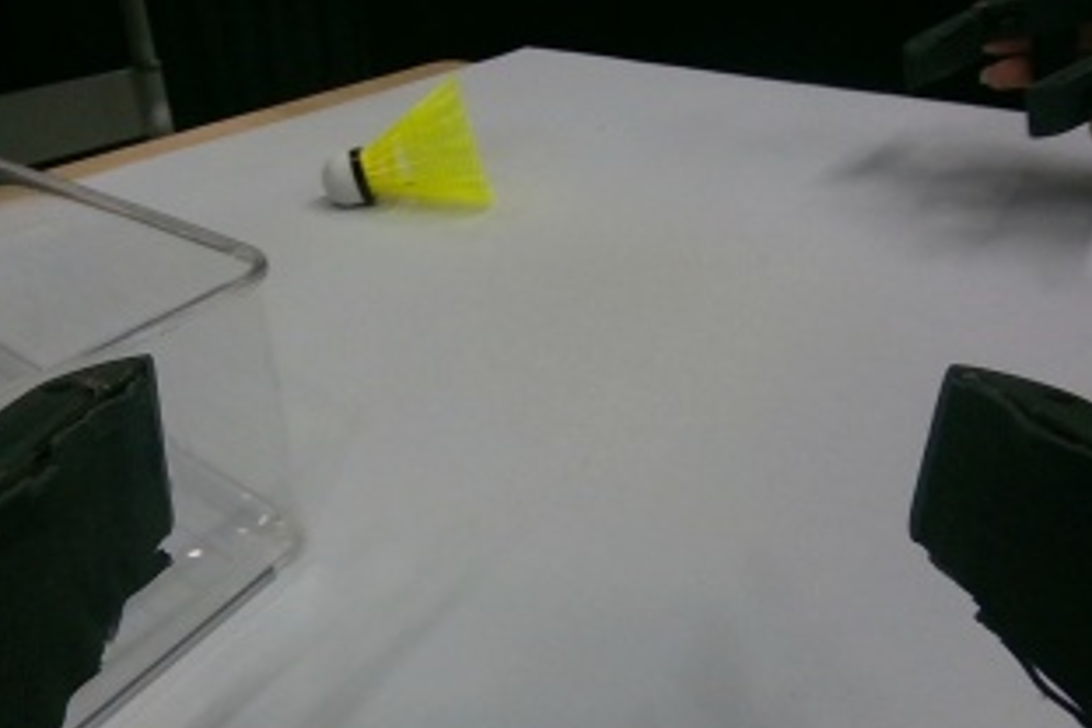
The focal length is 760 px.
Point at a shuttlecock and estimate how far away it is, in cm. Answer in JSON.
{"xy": [414, 166], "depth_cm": 37.9}
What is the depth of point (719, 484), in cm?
21.4
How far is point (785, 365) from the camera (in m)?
0.266
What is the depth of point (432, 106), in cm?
37.9
